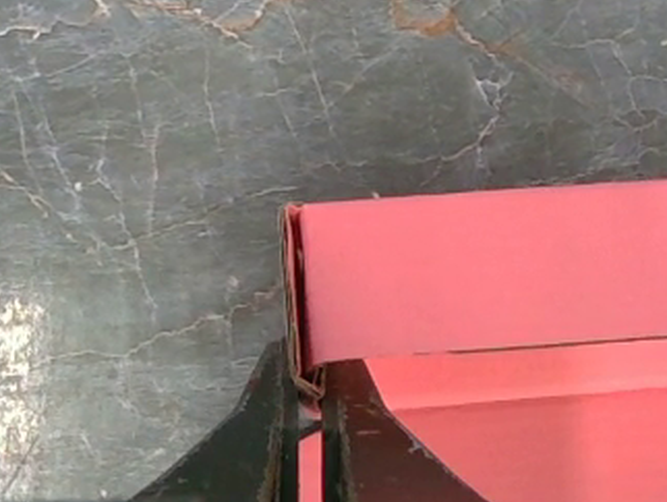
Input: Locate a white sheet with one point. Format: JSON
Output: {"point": null}
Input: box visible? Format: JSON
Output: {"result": true}
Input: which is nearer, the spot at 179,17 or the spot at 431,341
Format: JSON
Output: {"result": "spot at 431,341"}
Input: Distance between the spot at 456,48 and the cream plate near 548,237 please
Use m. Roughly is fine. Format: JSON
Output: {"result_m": null}
